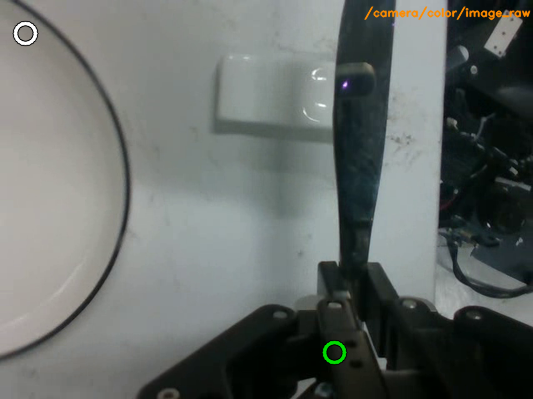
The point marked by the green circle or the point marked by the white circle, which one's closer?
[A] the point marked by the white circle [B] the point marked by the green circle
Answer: B
